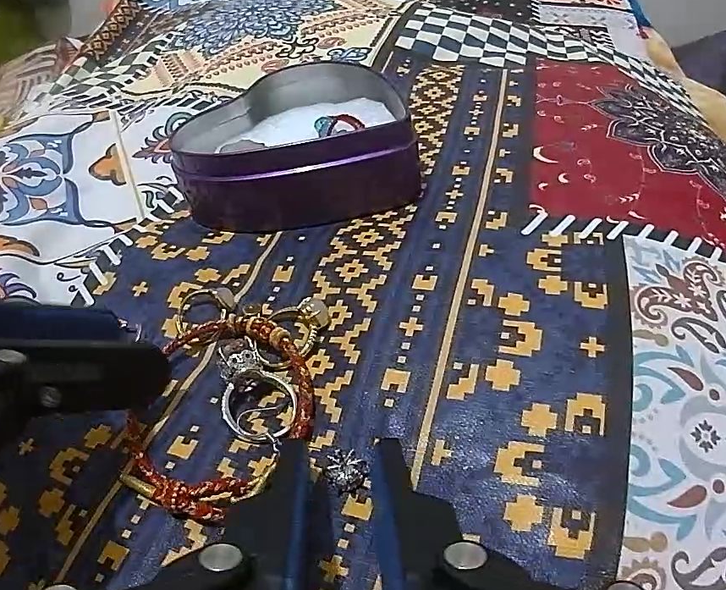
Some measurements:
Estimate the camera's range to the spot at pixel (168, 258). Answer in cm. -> 19.0 cm
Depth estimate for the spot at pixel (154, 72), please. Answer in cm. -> 32.8 cm
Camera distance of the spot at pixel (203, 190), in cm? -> 19.0 cm
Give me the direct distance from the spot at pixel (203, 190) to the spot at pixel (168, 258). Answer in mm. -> 29 mm
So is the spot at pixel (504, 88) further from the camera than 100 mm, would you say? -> yep
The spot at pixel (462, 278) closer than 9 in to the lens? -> yep
